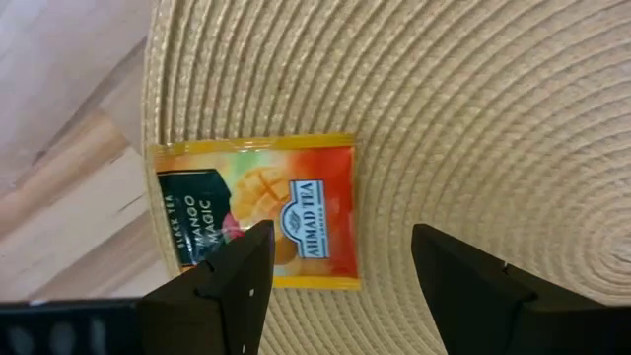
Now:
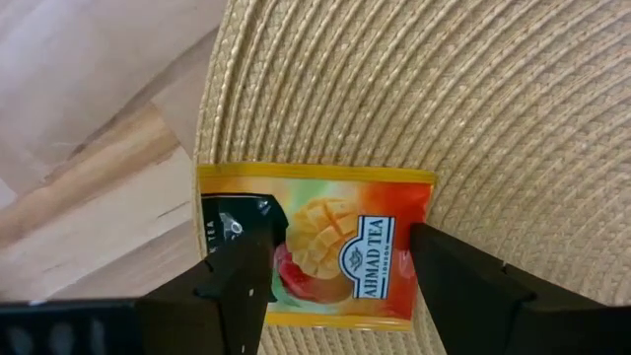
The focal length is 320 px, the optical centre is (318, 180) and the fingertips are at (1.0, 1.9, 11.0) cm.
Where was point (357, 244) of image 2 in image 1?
[293, 207]
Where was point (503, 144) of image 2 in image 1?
[407, 114]
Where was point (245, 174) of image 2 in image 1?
[190, 152]
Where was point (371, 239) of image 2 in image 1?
[304, 201]
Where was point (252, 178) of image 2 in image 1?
[196, 156]
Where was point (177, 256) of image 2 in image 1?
[141, 245]
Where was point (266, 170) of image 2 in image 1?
[207, 147]
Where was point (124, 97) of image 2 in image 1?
[75, 102]
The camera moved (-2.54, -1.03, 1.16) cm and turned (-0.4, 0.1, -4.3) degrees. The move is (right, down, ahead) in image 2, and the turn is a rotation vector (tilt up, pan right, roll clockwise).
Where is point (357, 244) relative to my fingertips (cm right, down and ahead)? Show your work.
Same point in image 1: (293, 207)
Lens distortion: small
With the camera's turn undone = (293, 207) rotated by (0.4, -0.1, 4.3) degrees = (291, 203)
Disparity in x = 291 − 357 = -66 px
Pixels from centre = 291 − 318 = -27 px
Depth = (focal length × move right − pixels from centre × move ahead) / disparity = (320 × (-2.54) − (-27) × 1.16) / (-66) = (-812.8 − (-31.32)) / (-66) = -781.48 / (-66) = 11.8 cm
Right of the camera = (x − centre x) × depth / focal length = (357 − 318) × 11.8 / 320 = 1.4 cm
Down from the camera = (y − centre y) × depth / focal length = (244 − 180) × 11.8 / 320 = 2.4 cm
From the fingertips = (right, down, depth) − fingertips = (1.4, 2.4, 11.8) − (1.0, 1.9, 11.0) = (0.4, 0.5, 0.8) cm
Between the fingers? maybe
